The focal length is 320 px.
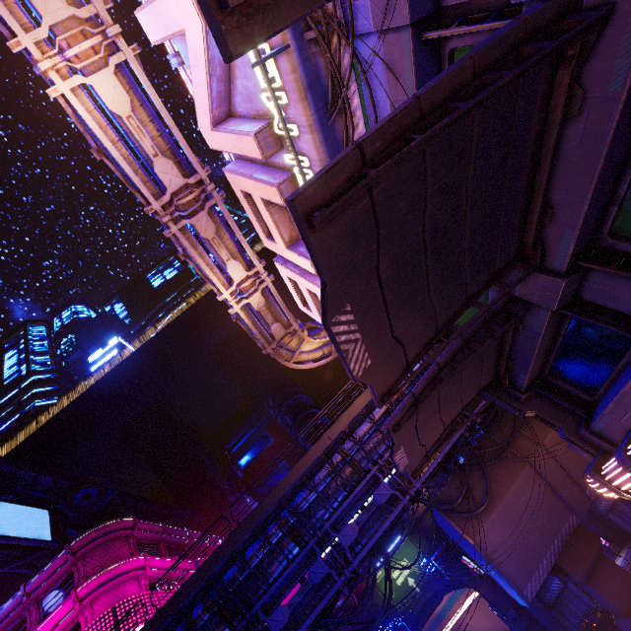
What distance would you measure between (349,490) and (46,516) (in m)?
38.8

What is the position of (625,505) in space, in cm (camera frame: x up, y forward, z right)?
(-2248, 3738, 3673)

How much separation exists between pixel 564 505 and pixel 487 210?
903 inches

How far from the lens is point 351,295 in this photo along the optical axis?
3514mm

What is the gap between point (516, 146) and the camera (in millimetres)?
4340

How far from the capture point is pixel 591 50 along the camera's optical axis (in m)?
3.72

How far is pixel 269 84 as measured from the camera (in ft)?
19.5

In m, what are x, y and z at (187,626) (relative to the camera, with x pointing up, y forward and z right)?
(-15.09, 15.30, -6.19)

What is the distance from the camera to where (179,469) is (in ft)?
214

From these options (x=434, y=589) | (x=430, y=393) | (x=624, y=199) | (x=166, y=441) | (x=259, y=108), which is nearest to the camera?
(x=624, y=199)

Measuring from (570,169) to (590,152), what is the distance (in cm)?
32

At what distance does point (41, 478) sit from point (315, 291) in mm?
45519

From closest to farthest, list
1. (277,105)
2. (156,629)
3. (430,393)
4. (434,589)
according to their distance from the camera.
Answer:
(277,105)
(430,393)
(156,629)
(434,589)

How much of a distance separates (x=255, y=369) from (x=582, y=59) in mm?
71784

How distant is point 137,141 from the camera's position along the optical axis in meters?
11.2

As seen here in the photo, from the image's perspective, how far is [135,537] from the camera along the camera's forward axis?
3506 centimetres

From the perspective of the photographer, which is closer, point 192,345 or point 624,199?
point 624,199

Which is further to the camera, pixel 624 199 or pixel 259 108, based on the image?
pixel 259 108

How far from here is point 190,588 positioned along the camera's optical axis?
15.8m

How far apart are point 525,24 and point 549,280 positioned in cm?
433

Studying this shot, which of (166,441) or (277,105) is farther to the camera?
(166,441)

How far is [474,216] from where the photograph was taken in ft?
15.1

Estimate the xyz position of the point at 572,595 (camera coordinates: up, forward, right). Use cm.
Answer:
(-3054, 3447, 2806)
